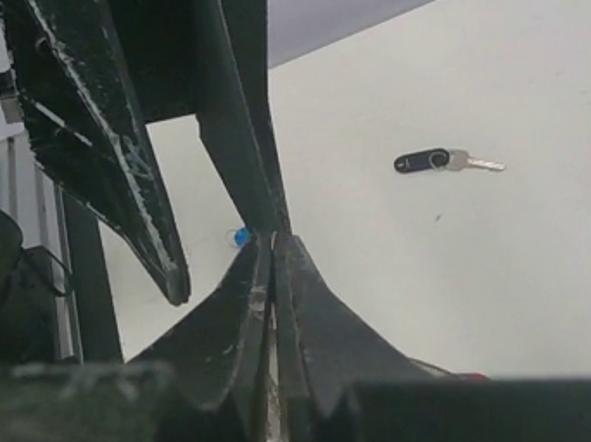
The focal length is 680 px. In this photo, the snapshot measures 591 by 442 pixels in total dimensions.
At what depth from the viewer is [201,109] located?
20.5cm

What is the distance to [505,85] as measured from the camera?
0.633m

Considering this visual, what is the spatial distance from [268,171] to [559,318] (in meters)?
0.351

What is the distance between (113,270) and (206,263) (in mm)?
89

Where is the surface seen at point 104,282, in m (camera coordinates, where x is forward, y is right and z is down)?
(0.587, -0.166, 0.053)

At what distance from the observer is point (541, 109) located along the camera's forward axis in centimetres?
59.9

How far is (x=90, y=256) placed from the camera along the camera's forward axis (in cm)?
61.4

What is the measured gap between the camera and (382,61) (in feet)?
2.314

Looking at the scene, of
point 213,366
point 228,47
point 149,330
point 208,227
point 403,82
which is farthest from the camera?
point 403,82

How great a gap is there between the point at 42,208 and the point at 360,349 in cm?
63.8

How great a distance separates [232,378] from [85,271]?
1.839 feet

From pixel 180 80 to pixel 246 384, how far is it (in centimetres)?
15.4

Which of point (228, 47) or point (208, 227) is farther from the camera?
point (208, 227)

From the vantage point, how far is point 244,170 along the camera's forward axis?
7.04 inches

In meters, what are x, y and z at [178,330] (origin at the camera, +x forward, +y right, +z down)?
(0.093, -0.016, 0.015)

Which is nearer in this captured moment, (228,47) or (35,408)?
(35,408)

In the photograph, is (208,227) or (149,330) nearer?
(149,330)

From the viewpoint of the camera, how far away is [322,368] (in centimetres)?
7.8

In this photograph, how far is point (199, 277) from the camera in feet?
1.844

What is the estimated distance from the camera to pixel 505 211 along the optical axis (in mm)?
533

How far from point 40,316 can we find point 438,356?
30.4cm

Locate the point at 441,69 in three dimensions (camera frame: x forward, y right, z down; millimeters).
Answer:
(673, 147, -152)

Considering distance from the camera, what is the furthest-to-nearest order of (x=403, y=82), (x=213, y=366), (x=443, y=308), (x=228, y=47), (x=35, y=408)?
(x=403, y=82)
(x=443, y=308)
(x=228, y=47)
(x=213, y=366)
(x=35, y=408)
